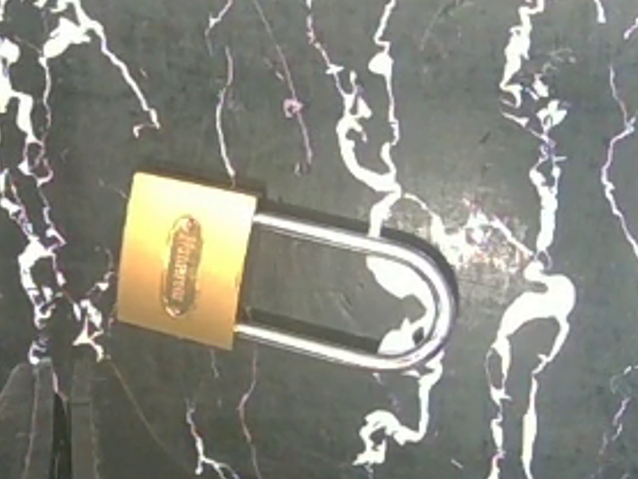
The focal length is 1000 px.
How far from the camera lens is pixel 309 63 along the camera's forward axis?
0.339 meters

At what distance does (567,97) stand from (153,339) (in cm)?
16.4

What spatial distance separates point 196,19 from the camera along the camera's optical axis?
1.124ft

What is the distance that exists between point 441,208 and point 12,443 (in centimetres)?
25.2

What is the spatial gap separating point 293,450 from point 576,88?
15.7 cm

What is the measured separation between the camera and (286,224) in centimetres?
34.6

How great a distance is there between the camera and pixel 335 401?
0.366 m

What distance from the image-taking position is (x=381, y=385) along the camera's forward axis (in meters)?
0.362

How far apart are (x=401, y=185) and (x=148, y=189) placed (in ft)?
0.278

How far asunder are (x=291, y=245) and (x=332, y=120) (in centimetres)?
4.5

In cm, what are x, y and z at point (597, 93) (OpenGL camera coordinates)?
(8.0, 4.3, -32.6)

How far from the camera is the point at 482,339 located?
1.150ft

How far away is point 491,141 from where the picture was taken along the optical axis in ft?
1.097

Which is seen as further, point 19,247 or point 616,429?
point 19,247

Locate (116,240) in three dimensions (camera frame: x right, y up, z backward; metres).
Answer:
(-0.076, 0.000, -0.368)

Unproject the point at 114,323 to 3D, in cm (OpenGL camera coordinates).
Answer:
(-7.9, -3.2, -37.7)

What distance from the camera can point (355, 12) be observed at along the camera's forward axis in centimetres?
33.3

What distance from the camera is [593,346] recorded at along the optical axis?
344mm

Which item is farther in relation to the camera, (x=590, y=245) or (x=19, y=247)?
(x=19, y=247)

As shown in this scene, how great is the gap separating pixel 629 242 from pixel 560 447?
0.072 metres

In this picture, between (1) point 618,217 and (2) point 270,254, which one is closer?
(1) point 618,217
